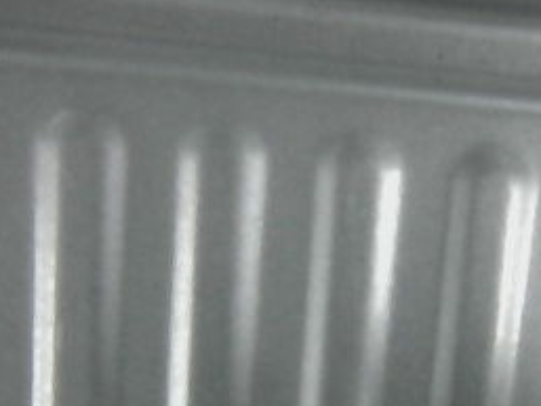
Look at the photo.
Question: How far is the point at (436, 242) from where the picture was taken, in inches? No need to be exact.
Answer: About 6 in.

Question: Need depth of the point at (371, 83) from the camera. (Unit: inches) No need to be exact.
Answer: About 6 in.

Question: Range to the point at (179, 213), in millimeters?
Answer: About 149 mm.

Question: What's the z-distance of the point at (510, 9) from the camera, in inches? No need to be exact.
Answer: About 6 in.

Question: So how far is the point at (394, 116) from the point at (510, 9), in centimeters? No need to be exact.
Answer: About 2 cm.

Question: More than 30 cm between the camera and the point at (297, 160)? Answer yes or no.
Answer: No.

